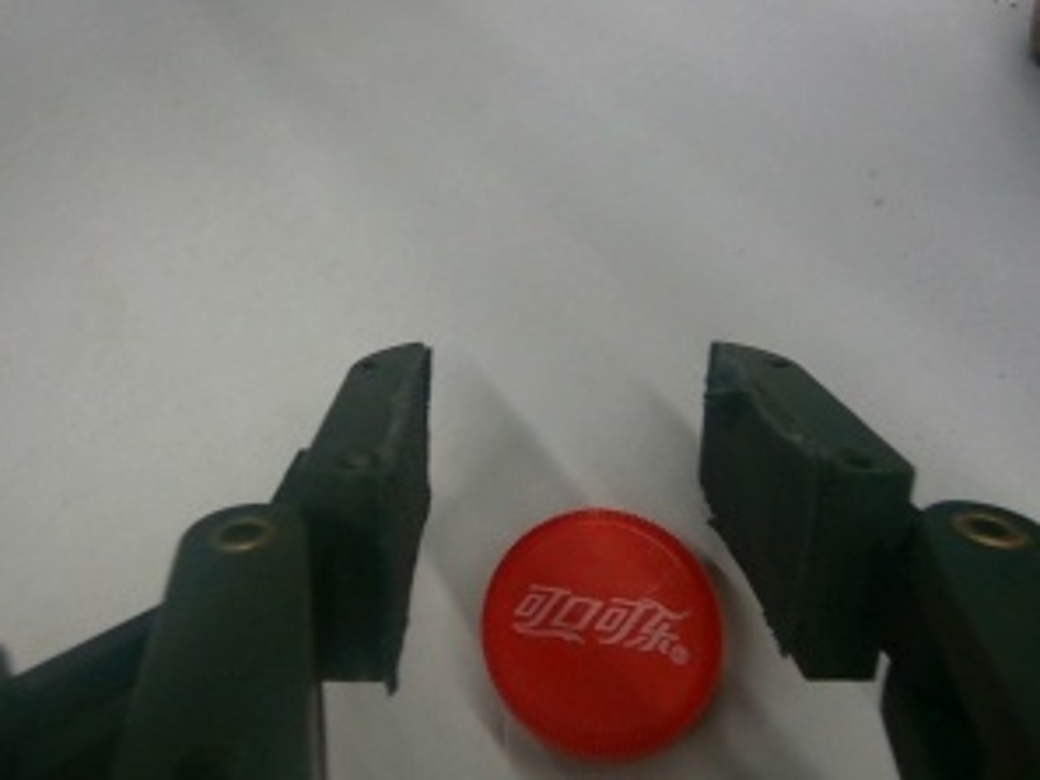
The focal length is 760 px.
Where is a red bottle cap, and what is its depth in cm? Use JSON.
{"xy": [604, 631], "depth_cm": 7.9}
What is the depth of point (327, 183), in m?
0.144
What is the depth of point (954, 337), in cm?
11.3
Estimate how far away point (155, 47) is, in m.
0.169
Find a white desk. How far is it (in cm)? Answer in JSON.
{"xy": [110, 166], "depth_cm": 15.4}
